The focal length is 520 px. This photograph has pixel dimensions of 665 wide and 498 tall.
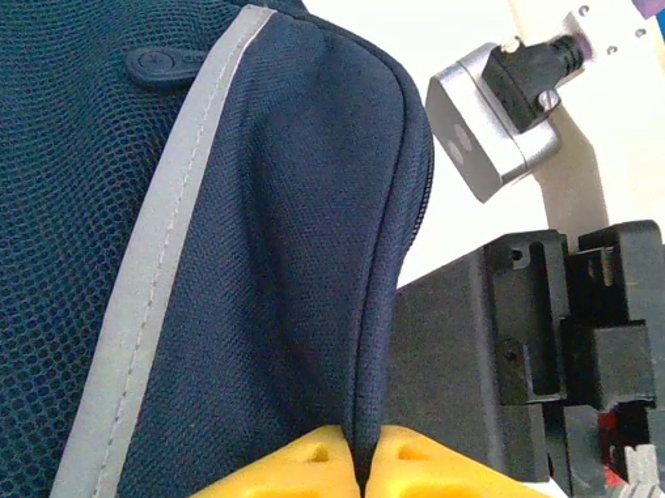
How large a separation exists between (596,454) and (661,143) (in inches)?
22.63

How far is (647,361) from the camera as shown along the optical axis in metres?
0.109

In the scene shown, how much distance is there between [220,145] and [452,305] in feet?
0.221

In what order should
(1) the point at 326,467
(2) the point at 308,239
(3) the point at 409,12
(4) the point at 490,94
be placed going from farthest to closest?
1. (3) the point at 409,12
2. (4) the point at 490,94
3. (2) the point at 308,239
4. (1) the point at 326,467

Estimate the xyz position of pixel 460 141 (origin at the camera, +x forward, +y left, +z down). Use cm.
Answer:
(16.8, -4.2, -3.5)

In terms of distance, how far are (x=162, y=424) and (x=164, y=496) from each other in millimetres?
12

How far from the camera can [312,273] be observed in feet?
0.321

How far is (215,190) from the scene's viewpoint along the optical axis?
0.110 metres

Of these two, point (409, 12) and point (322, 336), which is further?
point (409, 12)

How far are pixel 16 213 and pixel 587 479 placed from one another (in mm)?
150

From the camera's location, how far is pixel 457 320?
0.128m

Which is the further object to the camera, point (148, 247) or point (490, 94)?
point (490, 94)

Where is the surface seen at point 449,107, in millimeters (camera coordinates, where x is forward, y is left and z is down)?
(161, -37, -44)

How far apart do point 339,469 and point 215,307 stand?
4.6 cm

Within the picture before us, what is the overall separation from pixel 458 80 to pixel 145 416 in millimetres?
125

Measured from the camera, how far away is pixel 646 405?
11.1 centimetres

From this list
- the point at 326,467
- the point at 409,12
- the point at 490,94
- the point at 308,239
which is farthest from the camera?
the point at 409,12

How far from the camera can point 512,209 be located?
19.92 inches

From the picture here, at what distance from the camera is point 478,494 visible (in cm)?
6.7

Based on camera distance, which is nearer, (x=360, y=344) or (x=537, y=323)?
(x=360, y=344)

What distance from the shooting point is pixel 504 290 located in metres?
0.128

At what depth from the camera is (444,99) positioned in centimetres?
16.1

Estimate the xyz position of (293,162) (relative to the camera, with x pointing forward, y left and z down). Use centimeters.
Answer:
(10.8, 0.8, -1.8)
